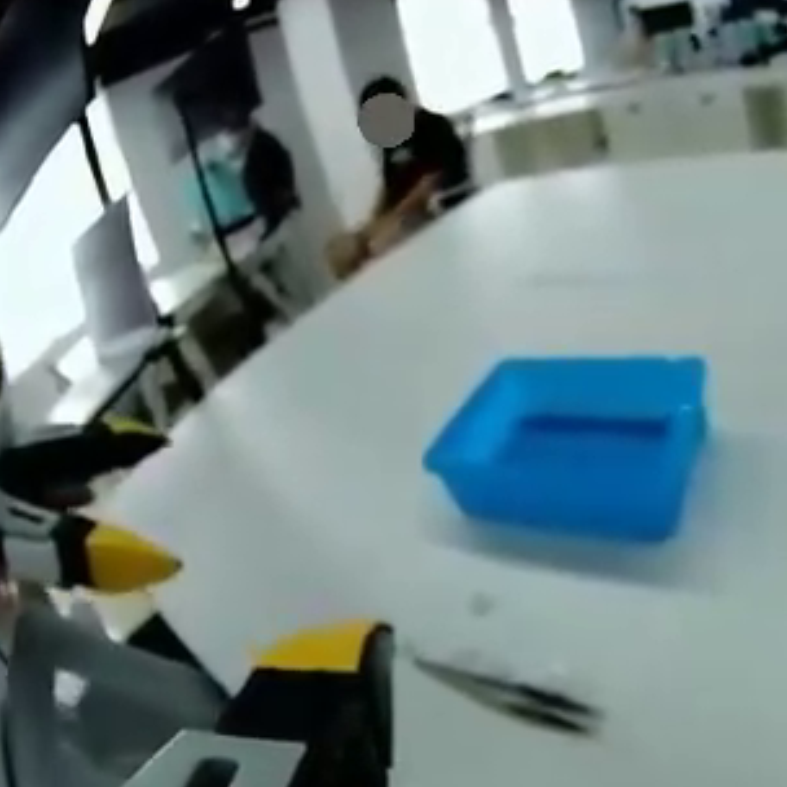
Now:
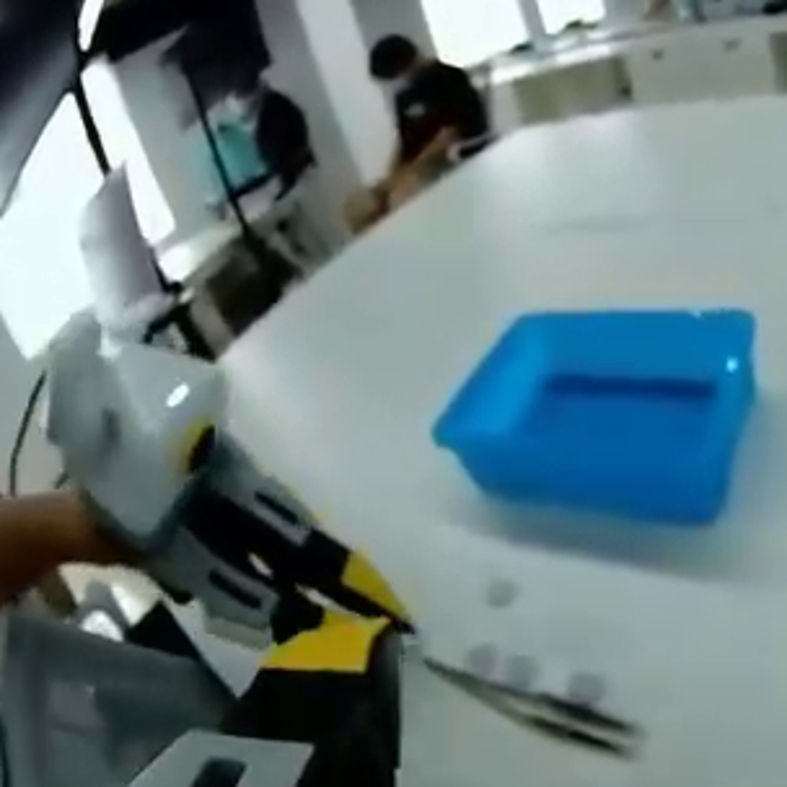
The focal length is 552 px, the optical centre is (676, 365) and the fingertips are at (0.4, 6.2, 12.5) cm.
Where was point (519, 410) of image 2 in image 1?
[499, 444]
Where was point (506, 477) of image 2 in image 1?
[488, 502]
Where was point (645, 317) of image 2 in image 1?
[614, 363]
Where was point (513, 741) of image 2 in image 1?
[496, 729]
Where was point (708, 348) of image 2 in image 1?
[665, 391]
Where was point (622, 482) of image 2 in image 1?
[592, 505]
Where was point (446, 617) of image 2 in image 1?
[432, 625]
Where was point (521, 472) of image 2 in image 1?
[502, 498]
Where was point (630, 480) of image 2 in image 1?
[599, 502]
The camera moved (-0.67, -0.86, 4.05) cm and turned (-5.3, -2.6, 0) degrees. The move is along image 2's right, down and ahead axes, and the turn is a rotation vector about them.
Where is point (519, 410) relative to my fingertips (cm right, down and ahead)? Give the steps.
Same point in image 1: (499, 444)
Lens distortion: too large to triangulate
Depth ~ 36.7 cm
Right of the camera ~ -10.8 cm
Down from the camera ~ 3.1 cm
Offset = (right, down, depth) - fingertips = (-10.8, 3.1, 36.7) - (0.4, 6.2, 12.5) = (-11.2, -3.1, 24.2) cm
Is that point where the fingertips would close? no
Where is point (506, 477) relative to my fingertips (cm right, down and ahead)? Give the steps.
Same point in image 1: (488, 502)
Lens distortion: too large to triangulate
Depth ~ 30.7 cm
Right of the camera ~ -9.9 cm
Down from the camera ~ 6.6 cm
Offset = (right, down, depth) - fingertips = (-9.9, 6.6, 30.7) - (0.4, 6.2, 12.5) = (-10.3, 0.4, 18.2) cm
Is that point where the fingertips would close? no
